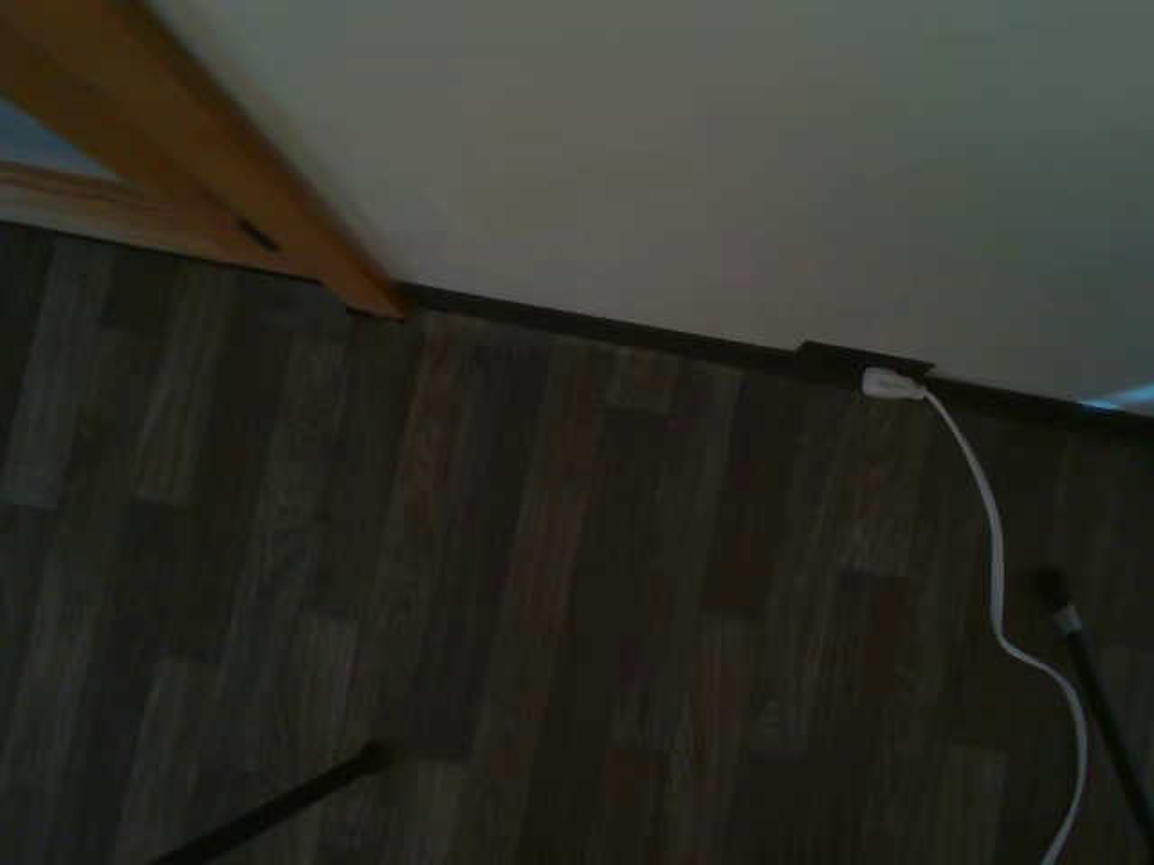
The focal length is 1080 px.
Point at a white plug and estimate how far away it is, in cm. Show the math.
Position in the image: (895, 382)
Edge pixels: (862, 381), (926, 389)
Size in the image = √((926 - 862)² + (389 - 381)²) = 64 px
Actual size ≈ 6.3 cm
Depth = focal length × actual size / size in the image = 1080 × 6.3 / 64 = 106.3 cm
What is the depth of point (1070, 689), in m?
1.090
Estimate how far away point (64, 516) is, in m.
1.098
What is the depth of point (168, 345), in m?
1.104
